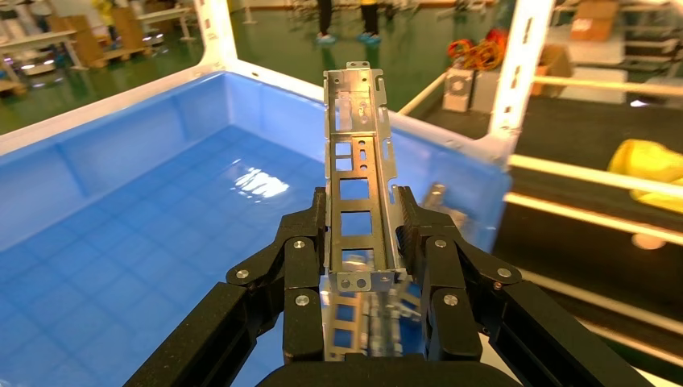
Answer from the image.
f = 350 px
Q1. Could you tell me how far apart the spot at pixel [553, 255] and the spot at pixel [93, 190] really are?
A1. About 1290 mm

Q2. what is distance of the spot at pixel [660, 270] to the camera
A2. About 1135 mm

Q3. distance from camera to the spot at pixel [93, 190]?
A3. About 344 mm

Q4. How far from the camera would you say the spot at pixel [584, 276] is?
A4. About 1112 mm

